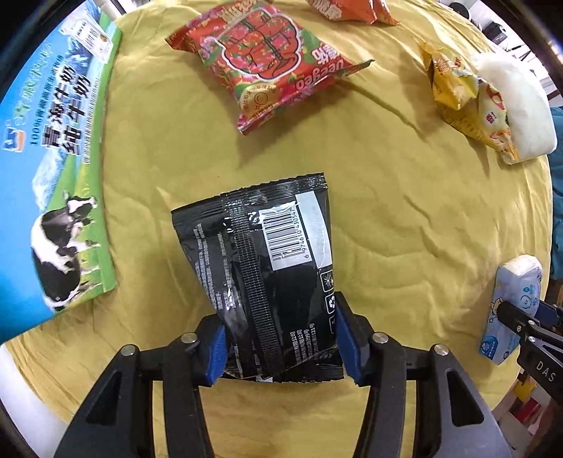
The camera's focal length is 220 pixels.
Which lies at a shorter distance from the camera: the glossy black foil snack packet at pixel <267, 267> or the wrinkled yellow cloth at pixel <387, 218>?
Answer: The glossy black foil snack packet
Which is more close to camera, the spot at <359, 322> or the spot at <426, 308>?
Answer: The spot at <359, 322>
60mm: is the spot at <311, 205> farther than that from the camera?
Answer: Yes
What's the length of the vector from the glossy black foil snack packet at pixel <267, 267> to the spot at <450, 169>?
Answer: 136mm
